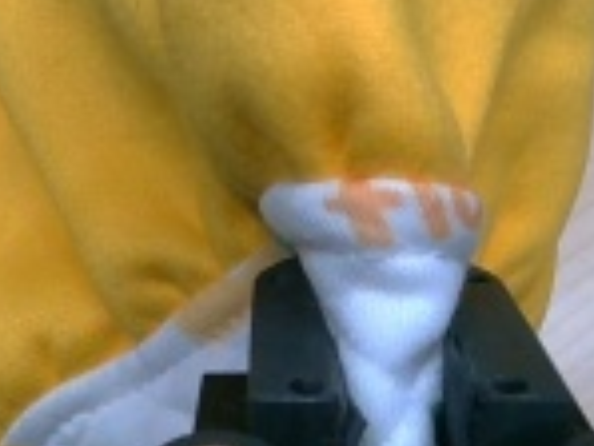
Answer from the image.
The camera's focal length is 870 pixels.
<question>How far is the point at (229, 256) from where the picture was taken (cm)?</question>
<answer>11.0 centimeters</answer>
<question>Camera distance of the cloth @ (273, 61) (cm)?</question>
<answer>8.0 centimeters</answer>
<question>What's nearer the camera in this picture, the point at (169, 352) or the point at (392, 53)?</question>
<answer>The point at (392, 53)</answer>
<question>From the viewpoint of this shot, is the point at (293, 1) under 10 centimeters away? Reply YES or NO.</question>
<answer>YES</answer>
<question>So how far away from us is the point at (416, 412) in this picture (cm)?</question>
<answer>8.8 centimeters</answer>
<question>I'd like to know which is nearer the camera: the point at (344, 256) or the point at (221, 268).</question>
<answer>The point at (344, 256)</answer>
